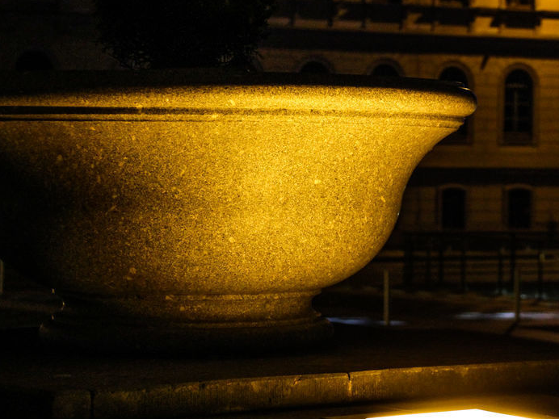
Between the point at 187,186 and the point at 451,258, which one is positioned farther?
the point at 451,258

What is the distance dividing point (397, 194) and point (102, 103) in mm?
1901

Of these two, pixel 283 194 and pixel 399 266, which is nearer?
pixel 283 194

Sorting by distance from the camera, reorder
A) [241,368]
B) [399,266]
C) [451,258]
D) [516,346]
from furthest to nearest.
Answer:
1. [399,266]
2. [451,258]
3. [516,346]
4. [241,368]

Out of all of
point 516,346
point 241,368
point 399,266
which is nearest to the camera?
point 241,368

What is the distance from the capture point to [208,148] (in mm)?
7474

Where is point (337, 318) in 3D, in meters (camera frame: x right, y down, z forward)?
(0.68, 1.29, 17.48)

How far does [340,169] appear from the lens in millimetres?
7805

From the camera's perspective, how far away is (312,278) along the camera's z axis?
7.97 m

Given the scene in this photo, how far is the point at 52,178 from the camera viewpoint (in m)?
7.66

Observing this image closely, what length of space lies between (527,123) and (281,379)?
33325mm

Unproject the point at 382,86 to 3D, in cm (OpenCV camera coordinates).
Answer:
(53, -63, 757)

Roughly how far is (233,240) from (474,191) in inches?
1233

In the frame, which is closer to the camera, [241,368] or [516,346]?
[241,368]

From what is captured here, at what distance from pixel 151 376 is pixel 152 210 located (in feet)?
3.24

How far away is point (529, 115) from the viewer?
3954 cm

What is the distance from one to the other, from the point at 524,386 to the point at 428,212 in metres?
30.1

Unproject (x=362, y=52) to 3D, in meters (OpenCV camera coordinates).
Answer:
(2.13, -4.04, 38.06)

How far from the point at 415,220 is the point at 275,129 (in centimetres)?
3043

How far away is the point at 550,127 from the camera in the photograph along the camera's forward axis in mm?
39522

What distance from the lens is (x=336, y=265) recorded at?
26.3 feet

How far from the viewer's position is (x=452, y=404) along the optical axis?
24.4ft

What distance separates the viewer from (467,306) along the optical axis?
20.2m
